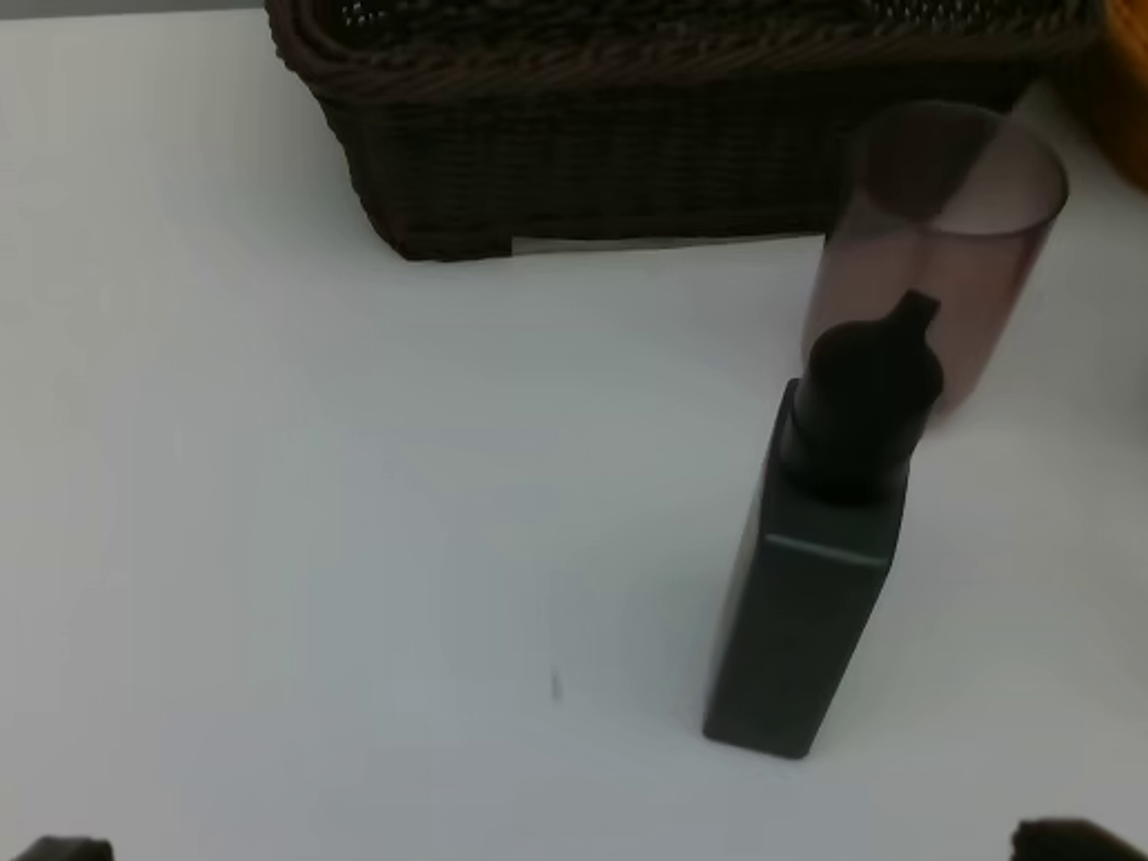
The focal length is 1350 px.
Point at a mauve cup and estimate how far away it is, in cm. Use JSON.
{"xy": [955, 199], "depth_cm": 46.4}
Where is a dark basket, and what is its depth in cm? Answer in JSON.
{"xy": [492, 121], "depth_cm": 46.8}
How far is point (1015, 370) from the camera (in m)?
0.52
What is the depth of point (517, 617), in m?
0.44
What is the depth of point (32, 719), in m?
0.41
